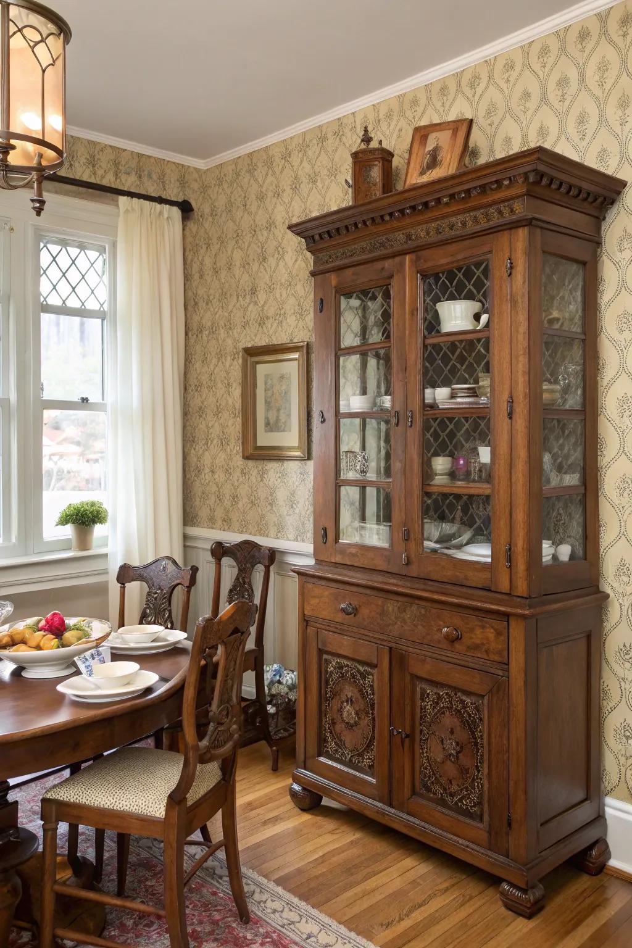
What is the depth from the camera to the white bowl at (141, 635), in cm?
260.9
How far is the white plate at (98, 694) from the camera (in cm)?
209.6
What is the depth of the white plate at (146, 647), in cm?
254.1
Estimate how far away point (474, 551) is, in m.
2.479
